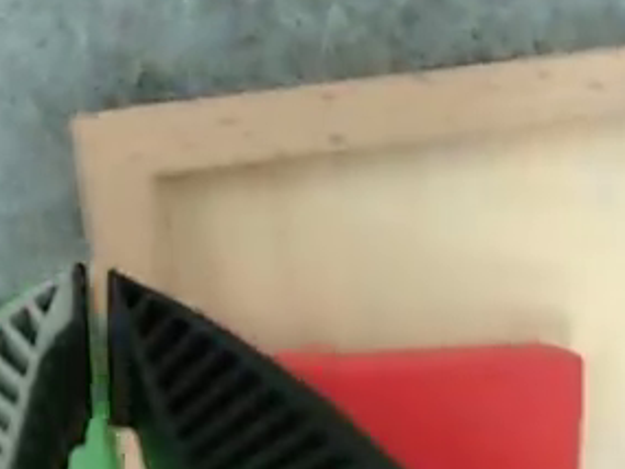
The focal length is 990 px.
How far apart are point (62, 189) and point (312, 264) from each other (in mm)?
38

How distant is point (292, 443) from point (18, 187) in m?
0.063

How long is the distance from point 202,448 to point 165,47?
6.4cm

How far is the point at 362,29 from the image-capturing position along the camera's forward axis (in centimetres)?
14.7

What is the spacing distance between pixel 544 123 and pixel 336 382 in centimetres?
5.0

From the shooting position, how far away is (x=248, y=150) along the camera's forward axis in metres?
0.135

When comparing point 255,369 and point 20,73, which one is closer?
point 255,369

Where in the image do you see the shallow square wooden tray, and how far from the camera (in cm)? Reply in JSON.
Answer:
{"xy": [437, 77], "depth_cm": 13.9}

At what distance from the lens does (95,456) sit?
136 mm

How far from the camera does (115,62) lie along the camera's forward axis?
0.457 feet

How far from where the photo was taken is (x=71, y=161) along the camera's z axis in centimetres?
14.0

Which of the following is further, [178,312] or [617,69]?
[617,69]

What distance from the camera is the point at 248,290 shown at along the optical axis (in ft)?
0.475

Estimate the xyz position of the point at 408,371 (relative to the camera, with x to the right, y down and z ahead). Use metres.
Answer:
(0.013, 0.019, 0.143)

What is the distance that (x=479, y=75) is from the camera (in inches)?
5.54

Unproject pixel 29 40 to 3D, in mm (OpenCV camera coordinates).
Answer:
(-40, -28, 136)

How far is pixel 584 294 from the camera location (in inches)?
6.20

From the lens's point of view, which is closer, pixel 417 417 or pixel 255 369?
pixel 255 369
